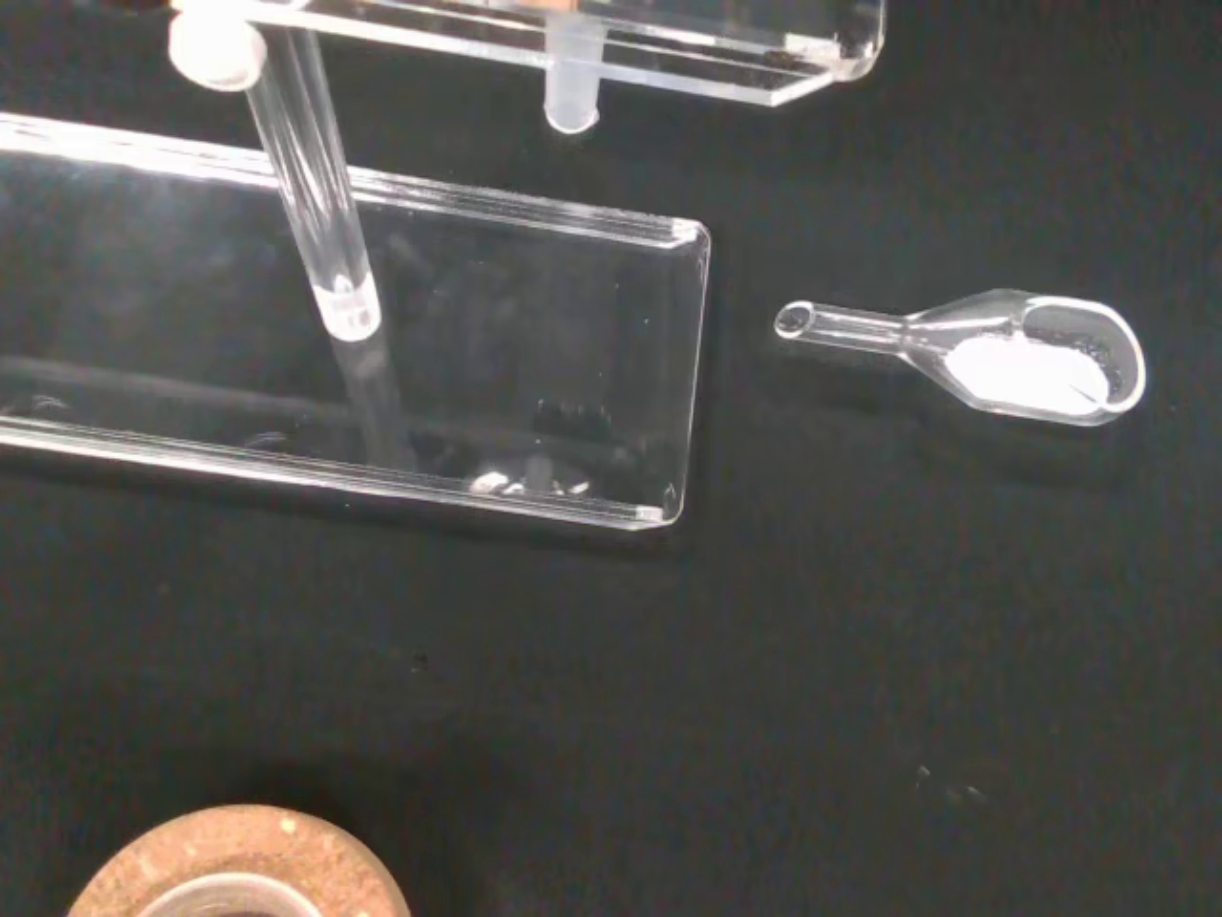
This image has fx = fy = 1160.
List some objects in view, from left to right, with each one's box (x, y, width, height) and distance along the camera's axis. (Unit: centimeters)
- brown tape roll: [69, 806, 342, 111], 26.9 cm
- translucent plastic tube: [544, 13, 63, 121], 16.2 cm

